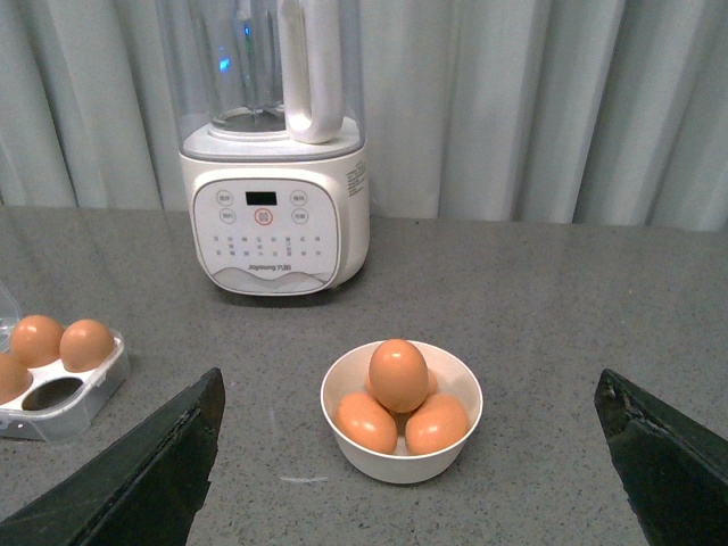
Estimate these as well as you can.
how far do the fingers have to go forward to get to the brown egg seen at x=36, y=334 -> Approximately 0.232 m
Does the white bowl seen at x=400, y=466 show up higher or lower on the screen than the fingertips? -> Lower
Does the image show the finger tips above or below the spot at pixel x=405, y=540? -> Above
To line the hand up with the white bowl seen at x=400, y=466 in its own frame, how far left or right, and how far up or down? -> Right by 0.016 m, down by 0.188 m
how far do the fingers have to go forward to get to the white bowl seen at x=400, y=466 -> Approximately 0.121 m
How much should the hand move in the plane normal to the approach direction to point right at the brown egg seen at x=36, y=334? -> Left by 0.290 m, down by 0.164 m
